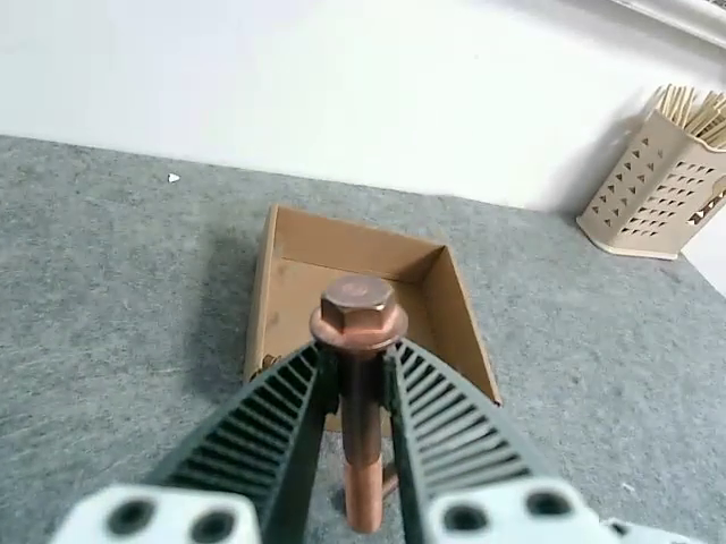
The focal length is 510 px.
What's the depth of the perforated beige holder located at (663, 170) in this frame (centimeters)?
Roughly 56.6 centimeters.
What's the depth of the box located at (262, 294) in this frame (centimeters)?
Roughly 31.6 centimeters.
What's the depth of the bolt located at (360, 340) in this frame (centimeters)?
Roughly 11.8 centimeters.
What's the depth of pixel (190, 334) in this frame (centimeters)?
Roughly 33.5 centimeters.
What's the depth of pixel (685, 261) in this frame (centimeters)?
Roughly 72.6 centimeters.
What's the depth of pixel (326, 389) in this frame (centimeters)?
Roughly 12.0 centimeters.
